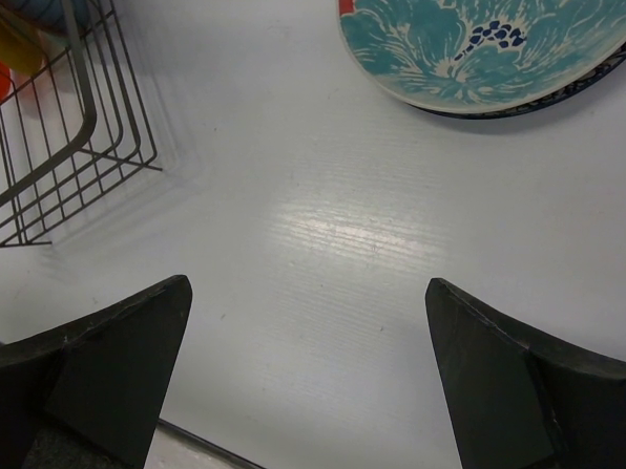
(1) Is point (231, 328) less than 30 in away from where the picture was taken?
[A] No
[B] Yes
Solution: B
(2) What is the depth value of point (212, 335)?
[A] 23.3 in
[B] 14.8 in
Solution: B
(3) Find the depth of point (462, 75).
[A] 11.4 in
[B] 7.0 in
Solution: A
